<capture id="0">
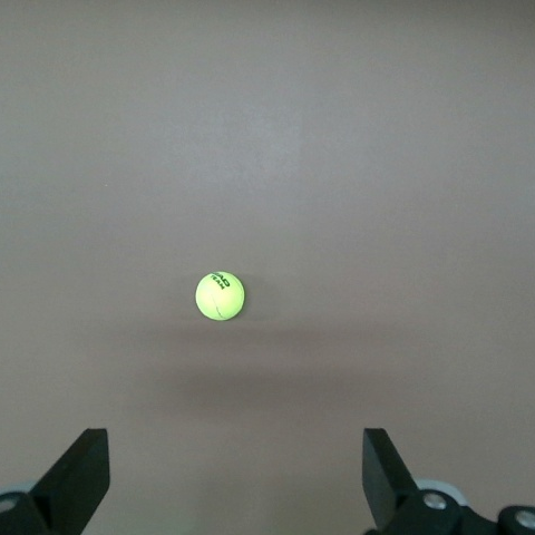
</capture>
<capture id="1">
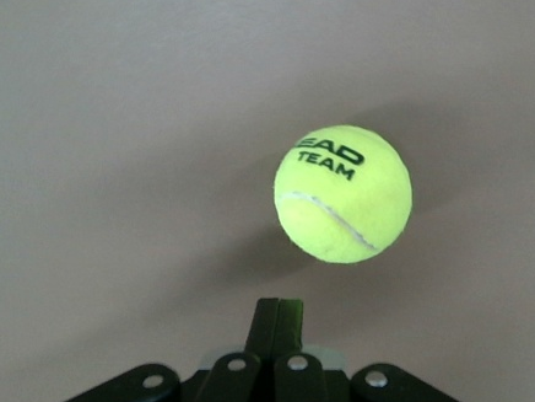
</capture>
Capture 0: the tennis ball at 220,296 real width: 6.5cm
